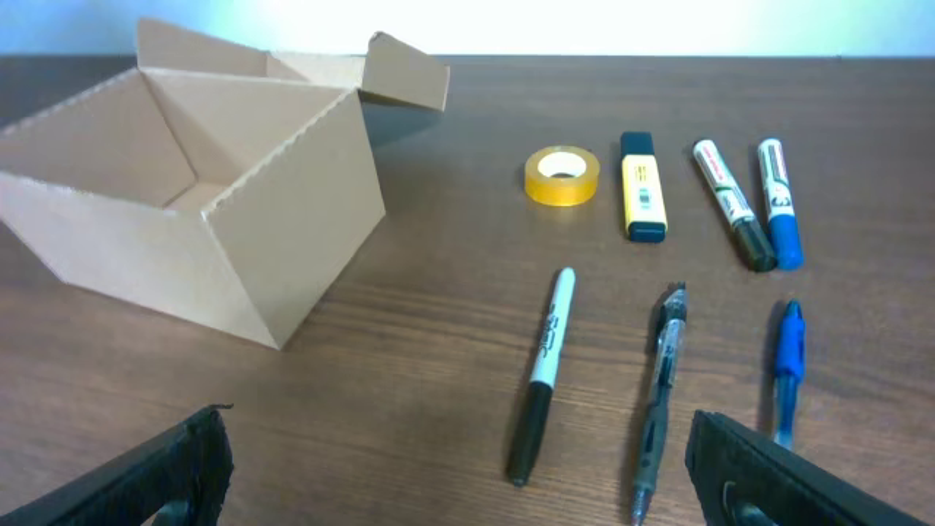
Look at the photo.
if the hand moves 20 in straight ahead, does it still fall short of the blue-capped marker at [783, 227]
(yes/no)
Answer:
no
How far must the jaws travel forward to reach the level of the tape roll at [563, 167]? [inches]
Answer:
about 11.4 in
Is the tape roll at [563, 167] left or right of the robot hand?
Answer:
right
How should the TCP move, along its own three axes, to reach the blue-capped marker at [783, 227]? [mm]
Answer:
202 mm right, then 33 mm down, then 210 mm forward
